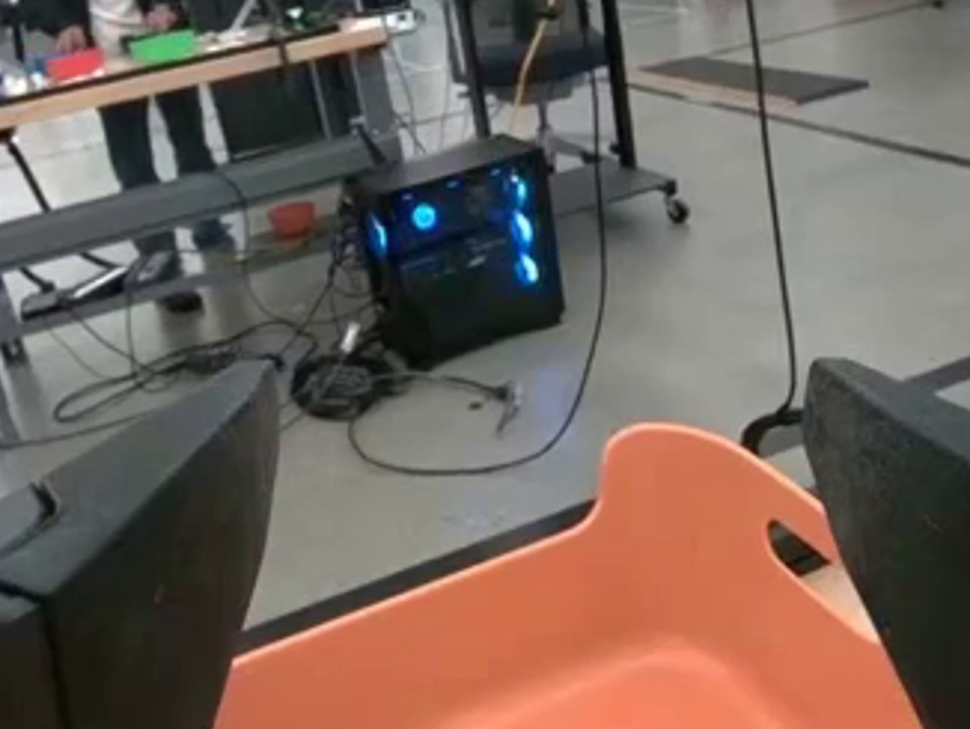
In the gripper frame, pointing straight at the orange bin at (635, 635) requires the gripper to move down.
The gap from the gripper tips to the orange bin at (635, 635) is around 24.0 cm.
